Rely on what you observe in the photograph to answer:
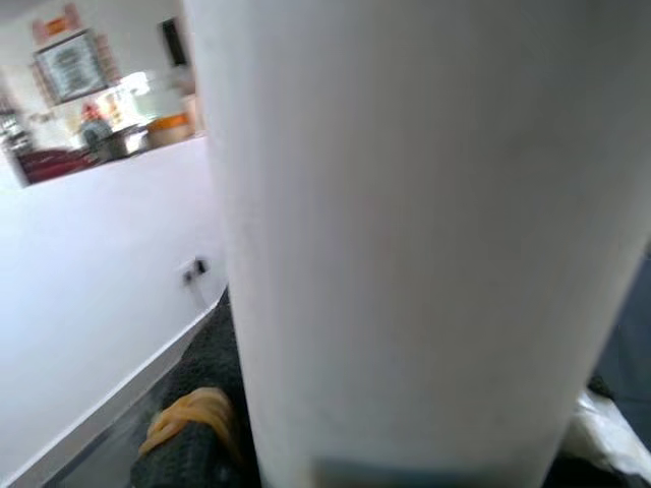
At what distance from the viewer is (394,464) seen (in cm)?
6.1

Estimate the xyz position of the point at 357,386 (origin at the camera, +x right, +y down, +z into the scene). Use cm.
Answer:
(0.4, 2.0, 5.6)

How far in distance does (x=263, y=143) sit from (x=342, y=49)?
0.014 metres

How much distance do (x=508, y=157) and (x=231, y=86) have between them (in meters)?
0.032

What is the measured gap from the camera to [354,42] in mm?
40

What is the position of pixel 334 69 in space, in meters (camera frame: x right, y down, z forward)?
(0.001, -0.017, 0.042)

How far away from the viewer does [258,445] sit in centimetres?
6.8

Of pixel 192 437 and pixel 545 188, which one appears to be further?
pixel 192 437

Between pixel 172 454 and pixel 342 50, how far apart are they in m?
0.061

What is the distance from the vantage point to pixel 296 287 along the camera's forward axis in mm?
52

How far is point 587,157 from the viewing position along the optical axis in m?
0.043

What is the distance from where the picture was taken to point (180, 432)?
2.52 inches

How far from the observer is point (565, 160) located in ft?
0.139

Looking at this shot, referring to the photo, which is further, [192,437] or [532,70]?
[192,437]

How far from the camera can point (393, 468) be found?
0.061m

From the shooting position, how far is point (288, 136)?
1.79 inches

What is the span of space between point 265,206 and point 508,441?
0.048 m

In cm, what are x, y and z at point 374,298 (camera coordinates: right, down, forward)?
(0.6, 0.7, 5.0)
